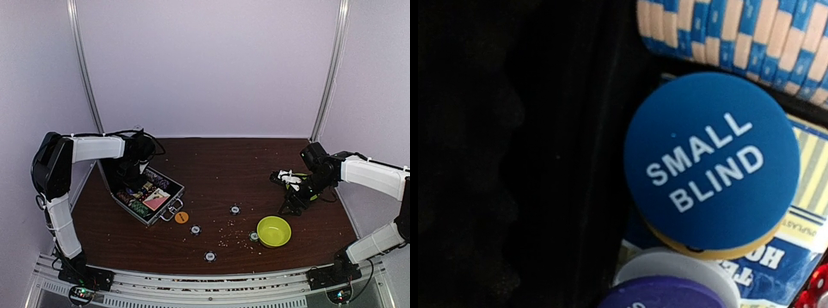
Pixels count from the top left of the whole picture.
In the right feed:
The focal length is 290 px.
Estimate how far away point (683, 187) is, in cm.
7.8
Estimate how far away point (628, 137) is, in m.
0.08
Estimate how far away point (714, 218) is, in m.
0.08
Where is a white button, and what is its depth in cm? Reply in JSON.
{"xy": [677, 264], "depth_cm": 9.1}
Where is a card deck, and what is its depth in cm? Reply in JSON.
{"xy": [827, 191], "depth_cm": 7.2}
